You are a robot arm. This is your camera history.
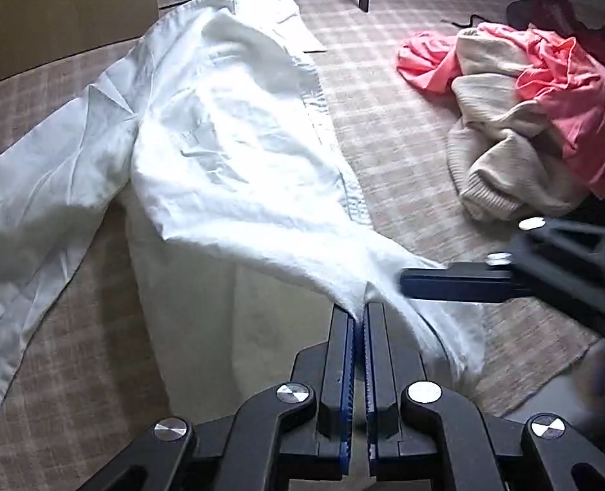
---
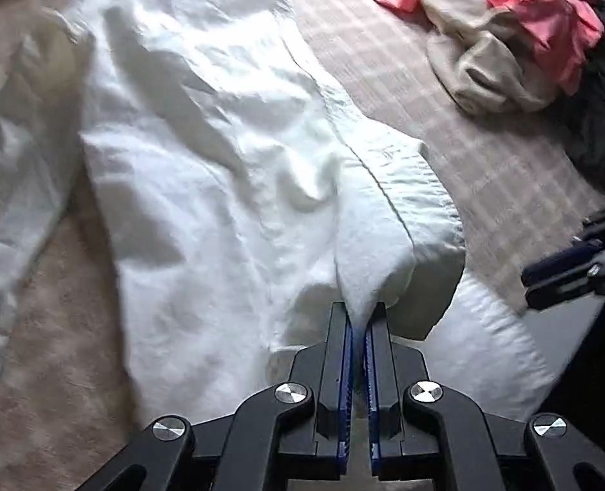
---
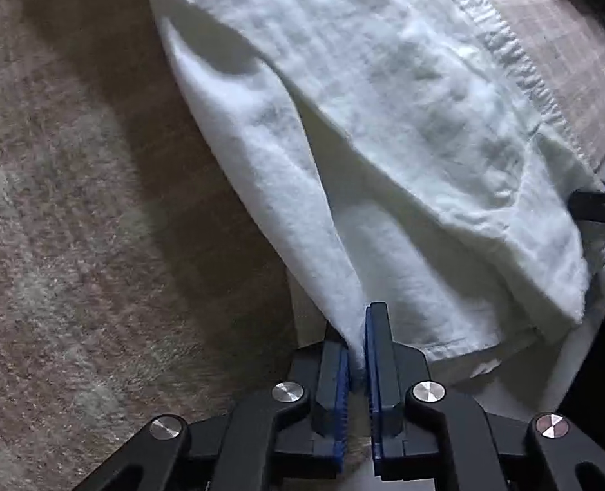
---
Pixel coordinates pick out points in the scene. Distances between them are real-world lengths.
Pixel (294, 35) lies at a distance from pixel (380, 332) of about 0.110 metres.
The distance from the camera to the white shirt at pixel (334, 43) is 0.146 metres.
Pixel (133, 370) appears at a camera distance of 0.118 metres.
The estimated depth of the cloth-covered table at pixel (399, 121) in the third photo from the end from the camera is 0.416 metres.
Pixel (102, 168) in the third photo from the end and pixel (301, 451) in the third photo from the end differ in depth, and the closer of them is pixel (301, 451) in the third photo from the end.
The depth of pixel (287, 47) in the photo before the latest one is 0.332 metres.
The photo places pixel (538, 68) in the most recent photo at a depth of 0.228 metres.
